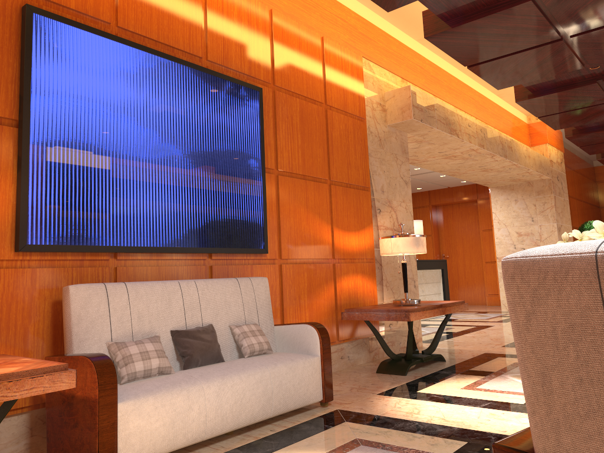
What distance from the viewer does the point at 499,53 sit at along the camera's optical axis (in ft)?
19.0

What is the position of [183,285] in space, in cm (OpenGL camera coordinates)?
(-78, -53, -345)

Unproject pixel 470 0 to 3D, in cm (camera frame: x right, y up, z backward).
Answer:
(155, 189, -481)

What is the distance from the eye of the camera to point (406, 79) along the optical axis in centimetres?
701

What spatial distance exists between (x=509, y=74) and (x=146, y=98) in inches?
184

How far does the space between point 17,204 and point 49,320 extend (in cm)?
68

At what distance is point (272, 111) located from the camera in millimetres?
4790

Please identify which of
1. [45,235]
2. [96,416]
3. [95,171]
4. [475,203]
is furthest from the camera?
[475,203]

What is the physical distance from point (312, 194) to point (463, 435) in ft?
8.73

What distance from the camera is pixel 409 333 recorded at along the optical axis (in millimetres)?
4775

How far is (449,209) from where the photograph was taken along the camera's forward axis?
14126 mm

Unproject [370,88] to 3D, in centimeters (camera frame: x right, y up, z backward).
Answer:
(82, 140, -627)

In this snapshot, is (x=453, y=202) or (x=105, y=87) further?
(x=453, y=202)

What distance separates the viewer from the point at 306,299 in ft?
15.8

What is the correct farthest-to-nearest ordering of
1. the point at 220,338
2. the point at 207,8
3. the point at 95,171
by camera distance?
the point at 207,8 → the point at 220,338 → the point at 95,171

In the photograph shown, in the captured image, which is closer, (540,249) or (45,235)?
(540,249)

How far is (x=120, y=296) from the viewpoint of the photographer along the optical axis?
3075 millimetres

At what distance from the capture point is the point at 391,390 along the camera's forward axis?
4156 millimetres

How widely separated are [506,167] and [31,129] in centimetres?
839

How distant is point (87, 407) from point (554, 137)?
37.5 ft

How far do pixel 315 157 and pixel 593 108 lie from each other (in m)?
5.29

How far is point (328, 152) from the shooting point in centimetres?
538
